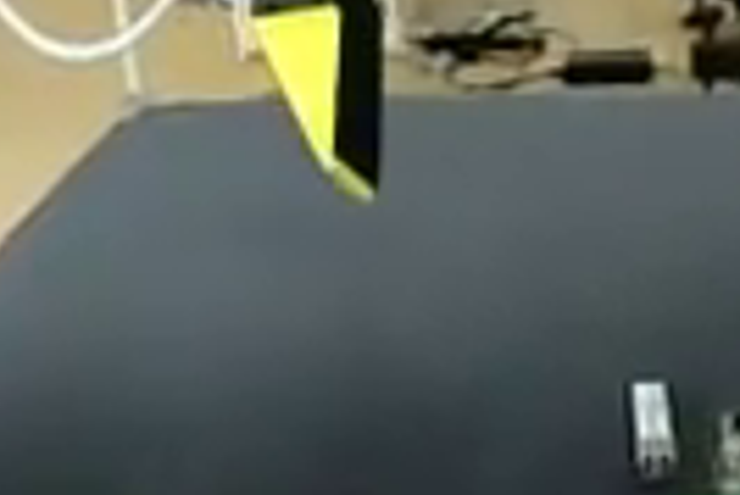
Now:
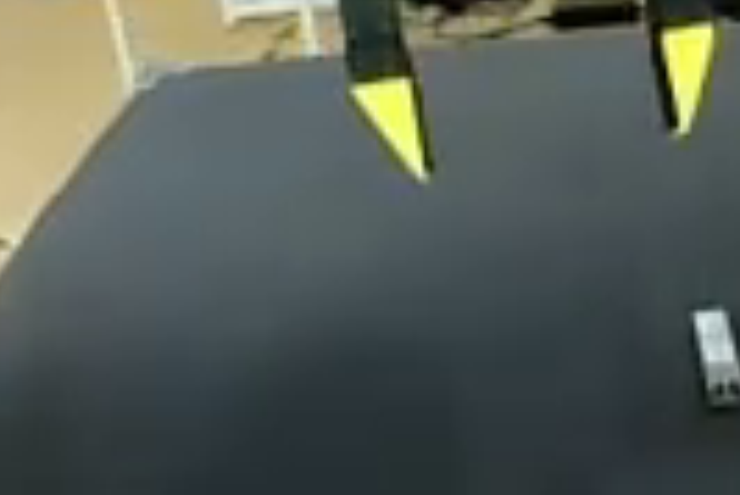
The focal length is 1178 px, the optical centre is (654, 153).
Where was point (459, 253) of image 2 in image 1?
[412, 305]
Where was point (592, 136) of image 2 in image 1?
[572, 195]
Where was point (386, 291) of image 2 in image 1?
[331, 340]
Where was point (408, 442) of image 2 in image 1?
[332, 493]
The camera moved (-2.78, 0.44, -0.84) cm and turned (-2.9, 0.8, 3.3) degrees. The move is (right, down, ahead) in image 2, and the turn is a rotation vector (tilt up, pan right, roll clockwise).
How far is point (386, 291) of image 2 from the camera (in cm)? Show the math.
Match in image 1: (331, 340)
Lens distortion: too large to triangulate
Depth by eye ≈ 53.6 cm
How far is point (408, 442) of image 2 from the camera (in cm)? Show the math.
Match in image 1: (332, 493)
Lens distortion: too large to triangulate
Depth by eye ≈ 44.5 cm
